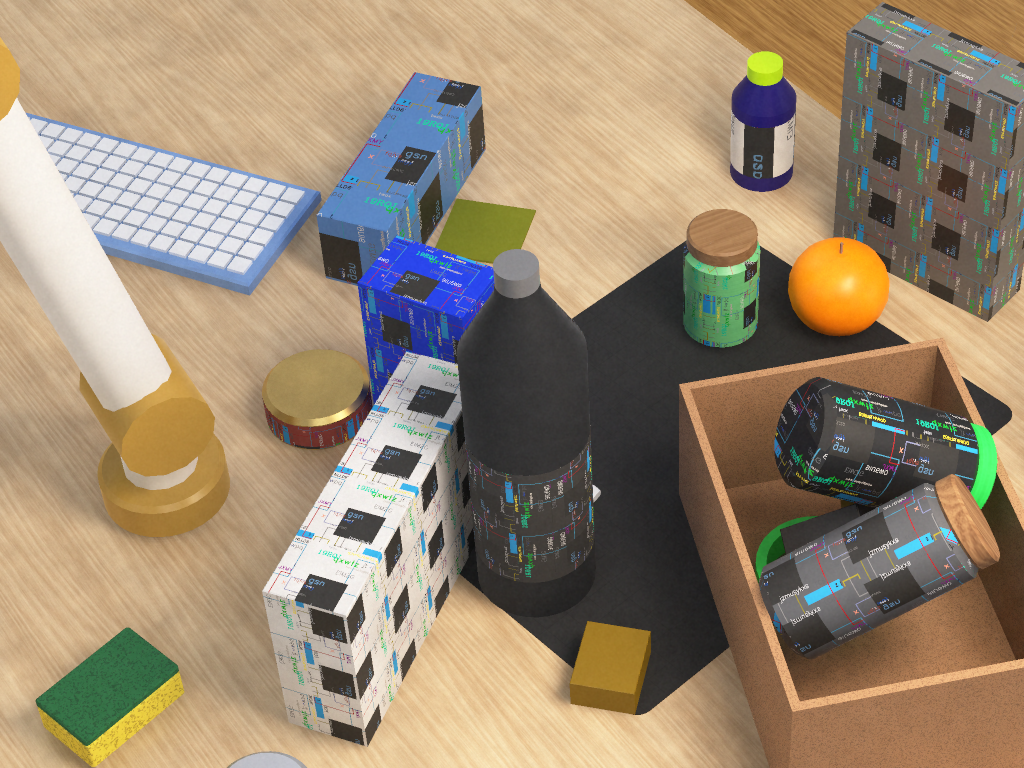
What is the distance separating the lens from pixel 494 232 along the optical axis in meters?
1.98

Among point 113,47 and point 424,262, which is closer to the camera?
point 424,262

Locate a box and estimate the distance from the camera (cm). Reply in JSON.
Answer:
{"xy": [403, 175], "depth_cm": 192.9}

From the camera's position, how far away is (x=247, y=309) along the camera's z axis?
1.93 metres

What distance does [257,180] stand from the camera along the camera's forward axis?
2020 mm

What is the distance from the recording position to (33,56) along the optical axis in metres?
2.19

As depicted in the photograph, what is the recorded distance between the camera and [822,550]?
151.8 centimetres

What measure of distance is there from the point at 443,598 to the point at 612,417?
0.23 metres

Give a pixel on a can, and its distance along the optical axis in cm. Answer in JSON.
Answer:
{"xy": [316, 399], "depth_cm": 180.4}

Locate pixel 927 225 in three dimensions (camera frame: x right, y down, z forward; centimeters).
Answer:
(33.5, -12.8, 185.5)

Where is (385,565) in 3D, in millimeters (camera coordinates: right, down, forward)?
(-85, 123, 1556)

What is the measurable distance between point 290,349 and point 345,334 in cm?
4.7

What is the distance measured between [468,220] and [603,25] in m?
0.30

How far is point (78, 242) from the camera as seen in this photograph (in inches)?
61.34

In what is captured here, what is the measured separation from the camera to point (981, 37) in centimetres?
327.8

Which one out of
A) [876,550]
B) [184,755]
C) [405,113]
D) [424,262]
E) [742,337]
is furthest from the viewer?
[405,113]

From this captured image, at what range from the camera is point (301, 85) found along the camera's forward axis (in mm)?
2138

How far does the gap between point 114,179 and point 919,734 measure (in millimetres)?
905

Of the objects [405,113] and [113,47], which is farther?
[113,47]
